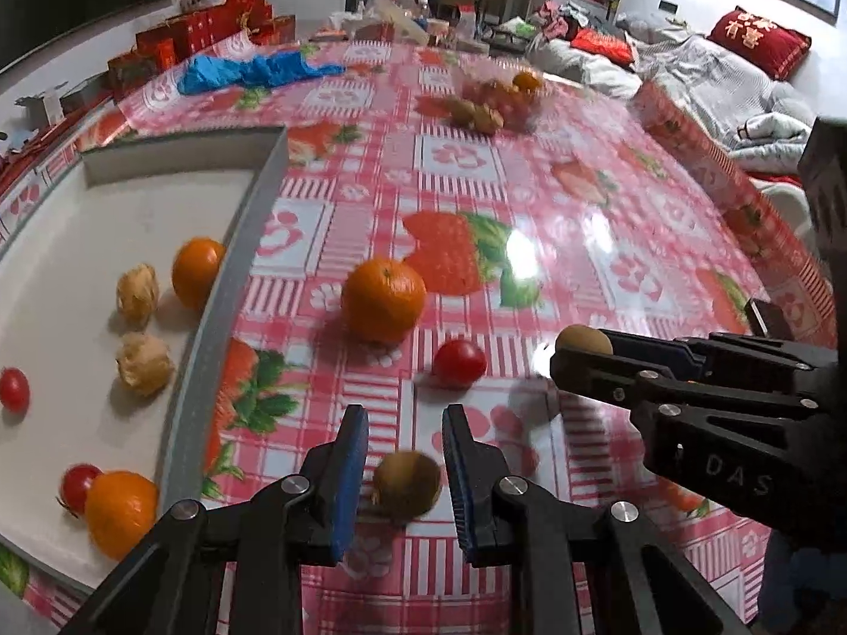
Input: Is the breadth of the cherry tomato at (x=459, y=364) smaller than 5 centimeters? Answer yes or no.
Output: Yes.
Input: How broad is the orange at (x=383, y=296)? I need it in centimeters. A rough figure will do. Answer in a sentence.
Output: To fit around the orange at (x=383, y=296), the fingers should spread 4 centimeters.
Input: How much is the distance from the small yellow-brown fruit at (x=145, y=366) to the cherry tomato at (x=459, y=364)? I need it in centimeters. A rough figure will do. Answer in a sentence.
Output: distance from the small yellow-brown fruit at (x=145, y=366) to the cherry tomato at (x=459, y=364) is roughly 14 centimeters
